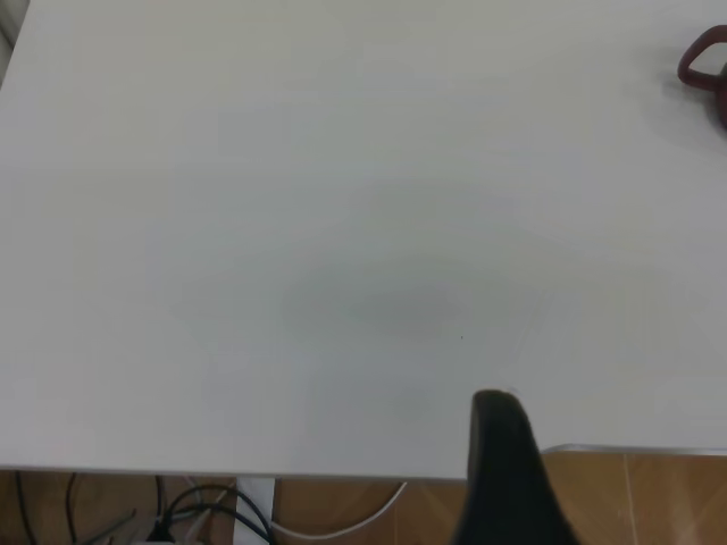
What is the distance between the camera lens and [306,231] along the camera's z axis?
0.543m

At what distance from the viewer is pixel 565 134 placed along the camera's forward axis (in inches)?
22.65

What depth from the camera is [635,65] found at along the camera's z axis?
1.979ft

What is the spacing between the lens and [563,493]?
1322mm

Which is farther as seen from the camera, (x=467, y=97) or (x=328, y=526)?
(x=328, y=526)

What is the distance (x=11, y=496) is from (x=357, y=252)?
1.216 m

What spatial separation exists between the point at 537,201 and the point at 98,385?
35.6 centimetres

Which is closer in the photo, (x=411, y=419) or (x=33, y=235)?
(x=411, y=419)

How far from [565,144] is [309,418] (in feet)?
0.990

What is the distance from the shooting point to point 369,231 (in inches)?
21.35

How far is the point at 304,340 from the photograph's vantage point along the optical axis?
50.6 centimetres

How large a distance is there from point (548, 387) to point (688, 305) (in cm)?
12.3

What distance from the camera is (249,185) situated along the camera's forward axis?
56.1 centimetres

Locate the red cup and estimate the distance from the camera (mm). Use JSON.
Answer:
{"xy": [707, 67], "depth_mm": 600}

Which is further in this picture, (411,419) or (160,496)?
(160,496)

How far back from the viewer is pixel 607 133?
574 mm

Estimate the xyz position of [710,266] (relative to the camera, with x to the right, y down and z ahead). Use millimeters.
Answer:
(252, -11, 523)

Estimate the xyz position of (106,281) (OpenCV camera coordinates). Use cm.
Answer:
(-20.0, 0.0, 52.9)
